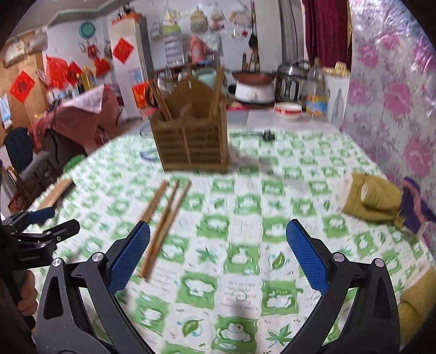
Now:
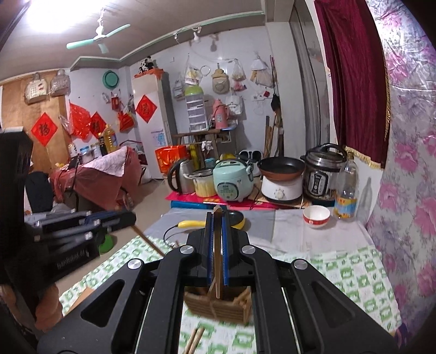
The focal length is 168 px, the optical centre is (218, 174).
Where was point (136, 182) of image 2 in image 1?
[113, 121]
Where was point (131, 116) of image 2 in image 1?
[108, 61]
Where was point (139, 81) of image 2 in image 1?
[116, 27]
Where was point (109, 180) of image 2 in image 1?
[87, 117]
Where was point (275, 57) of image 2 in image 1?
[255, 2]
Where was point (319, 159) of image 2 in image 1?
[290, 69]
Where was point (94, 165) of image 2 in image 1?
[73, 103]
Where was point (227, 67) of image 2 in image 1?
[206, 9]
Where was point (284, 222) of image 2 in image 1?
[258, 116]
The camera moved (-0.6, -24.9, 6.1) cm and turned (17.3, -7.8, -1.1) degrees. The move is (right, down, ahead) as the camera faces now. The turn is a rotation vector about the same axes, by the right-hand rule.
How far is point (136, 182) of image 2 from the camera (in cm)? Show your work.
Match in image 1: (113, 121)
Lens distortion: too large to triangulate
Estimated depth ≈ 201.3 cm
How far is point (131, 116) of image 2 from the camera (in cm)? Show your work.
Match in image 1: (108, 61)
Lens distortion: too large to triangulate
Estimated depth ≈ 261.0 cm
